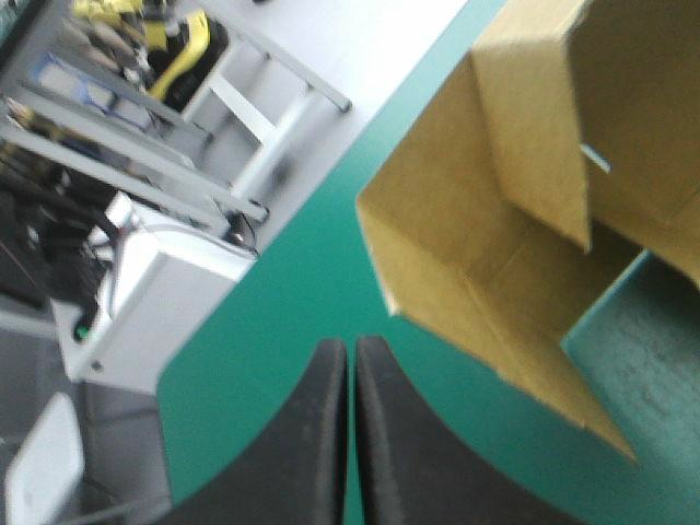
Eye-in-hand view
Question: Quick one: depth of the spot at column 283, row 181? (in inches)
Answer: Maybe 83.6 in.

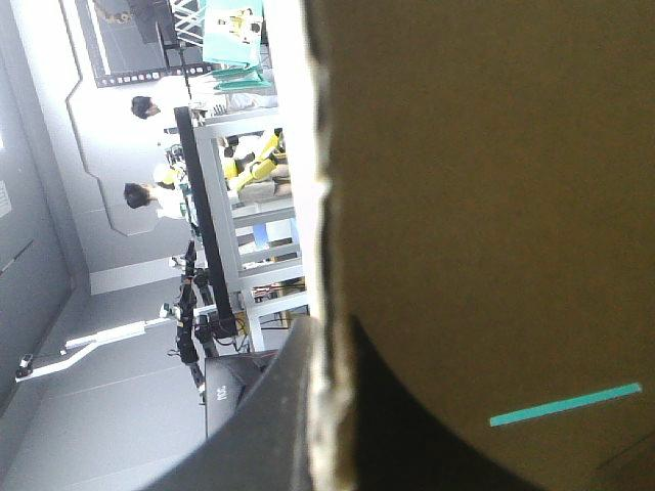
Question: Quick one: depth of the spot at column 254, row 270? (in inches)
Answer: Maybe 72.1 in.

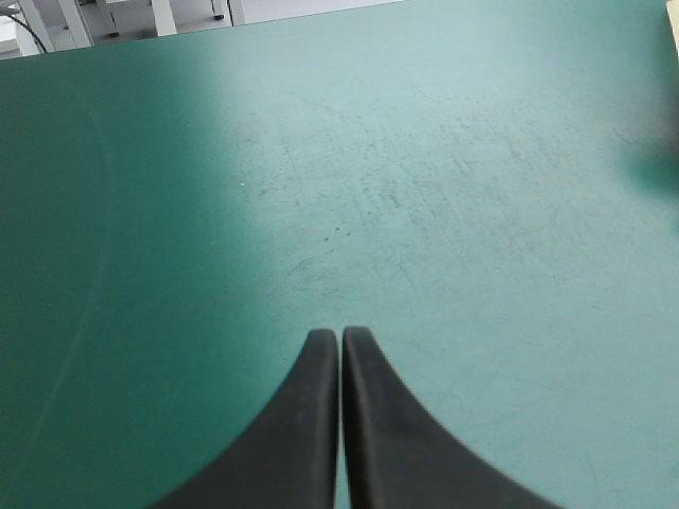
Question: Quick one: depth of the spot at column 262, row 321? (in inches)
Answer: Maybe 13.0 in.

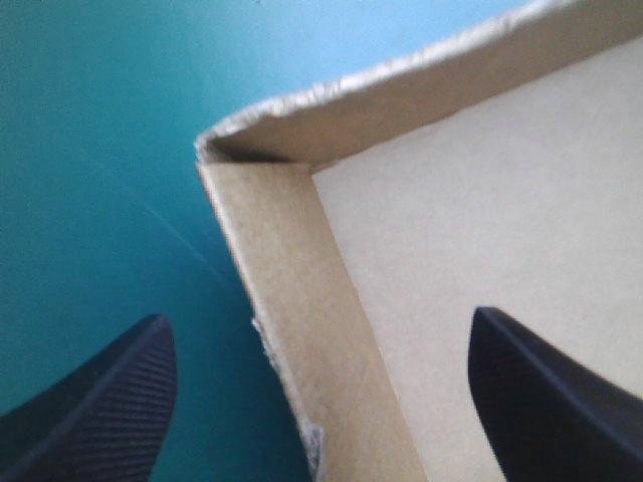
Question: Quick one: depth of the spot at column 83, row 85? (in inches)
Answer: Maybe 9.6 in.

